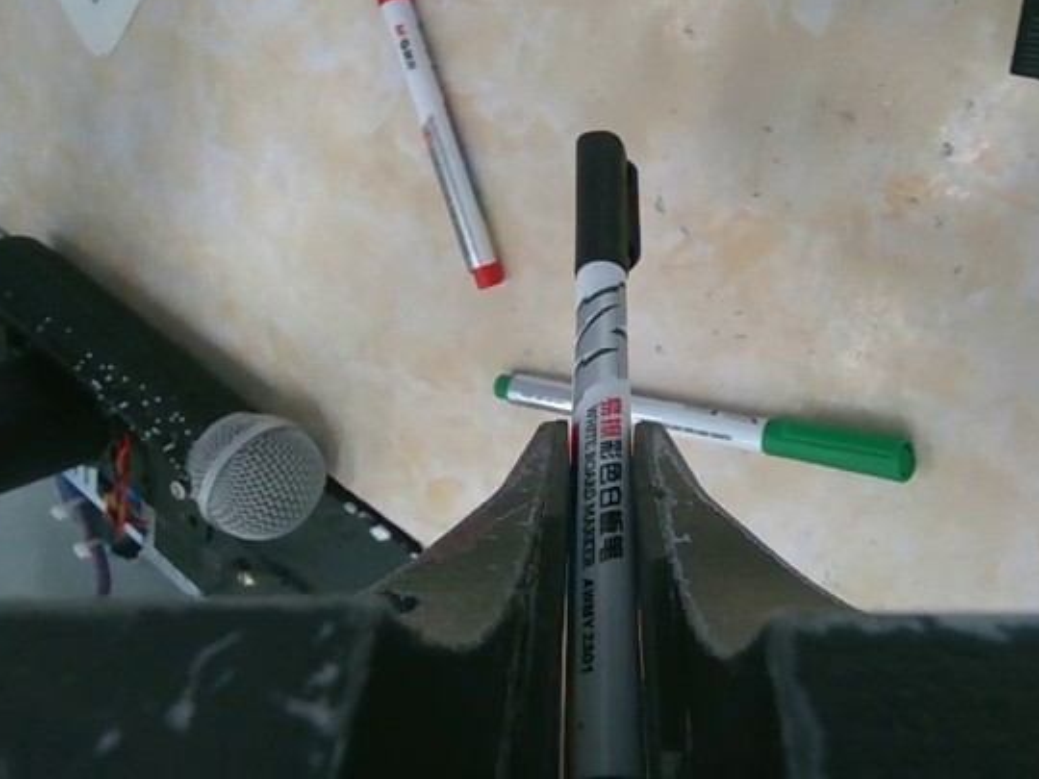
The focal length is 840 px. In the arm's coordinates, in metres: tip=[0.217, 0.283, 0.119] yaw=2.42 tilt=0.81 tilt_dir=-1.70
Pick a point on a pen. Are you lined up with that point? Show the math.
Pen: pixel (605, 658)
Where the gripper would land if it went straight down: (801, 324)
Offset right in the picture ~ 0.024 m (measured in the arm's xy plane; from this camera angle, the point appears left of the landing spot)
Offset up in the picture ~ -0.011 m
Picture right, in the arm's axes = (cos(yaw), sin(yaw)) = (cos(2.42), sin(2.42)) = (-0.751, 0.661)
Picture up, in the arm's axes = (-sin(yaw), cos(yaw)) = (-0.661, -0.751)
Move = offset right * picture right + offset up * picture up = 0.024 * (-0.751, 0.661) + (-0.011) * (-0.661, -0.751) = (-0.011, 0.024) m
New position = tip + move = (0.217, 0.283) + (-0.011, 0.024) = (0.206, 0.307) m
Length of the move = sqrt((-0.011)**2 + 0.024**2) = 0.026 m
Lined up (within 0.02 m)? 0.026 >= 0.02, so no
